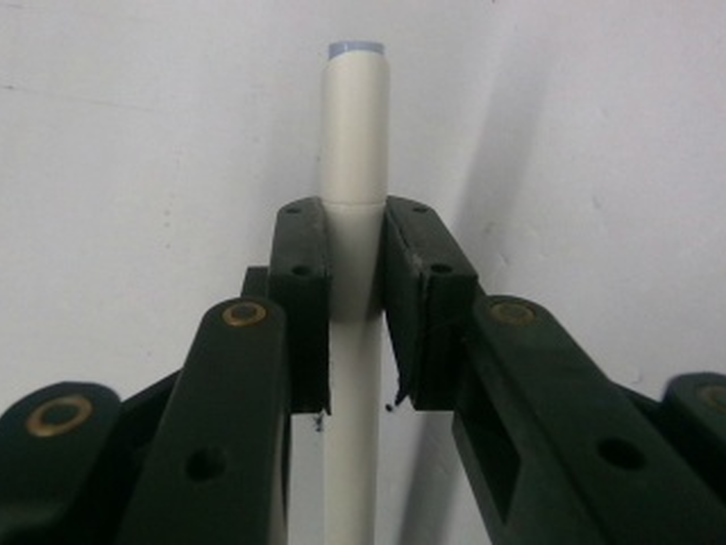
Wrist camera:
Measured from the camera, the farther of the surface at (516, 339) and the surface at (39, 375) is the surface at (39, 375).
From the lens, the surface at (706, 291) is about 13.0 cm away.
The camera's distance to the surface at (55, 353) is greater than its distance to the surface at (409, 334) by 10.2 cm.
The 3D distance between the surface at (556, 44) and the surface at (586, 212) comes to 4.5 cm.
The camera sees the surface at (586, 212) at a depth of 13.5 cm.
